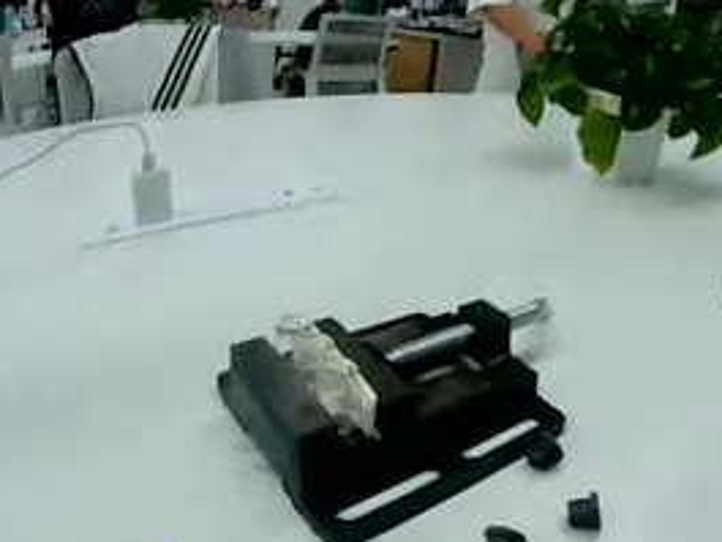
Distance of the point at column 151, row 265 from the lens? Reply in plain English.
Somewhere near 18.6 inches.
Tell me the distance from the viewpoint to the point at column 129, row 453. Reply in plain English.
Roughly 10.9 inches.
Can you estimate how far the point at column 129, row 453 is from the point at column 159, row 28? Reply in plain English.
My estimate is 44.1 inches.
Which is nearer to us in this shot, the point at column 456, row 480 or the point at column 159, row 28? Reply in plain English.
Looks like the point at column 456, row 480.
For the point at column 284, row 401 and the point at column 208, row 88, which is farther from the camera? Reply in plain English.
The farther one is the point at column 208, row 88.
